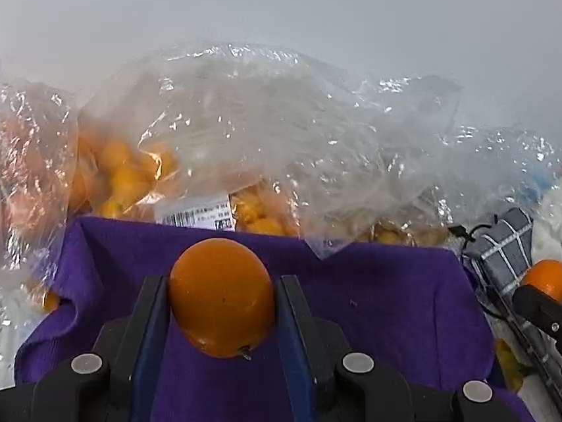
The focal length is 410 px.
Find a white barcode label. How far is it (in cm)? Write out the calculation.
Pixel: (210, 212)
Edge pixels: (155, 212), (232, 212)
Apparent size = 232 - 155 = 77 px
Real size ~ 5.7 cm
Distance = focal length * real size / apparent size = 410 * 5.7 / 77 = 30.4 cm
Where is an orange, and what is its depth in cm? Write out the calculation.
Pixel: (221, 295)
Edge pixels: (195, 244), (248, 349)
Apparent size = sqrt((248 - 195)**2 + (349 - 244)**2) = 118 px
Real size ~ 3.5 cm
Distance = focal length * real size / apparent size = 410 * 3.5 / 118 = 12.2 cm
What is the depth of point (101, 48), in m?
0.30
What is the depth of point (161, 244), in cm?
27.3
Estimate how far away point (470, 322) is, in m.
0.28
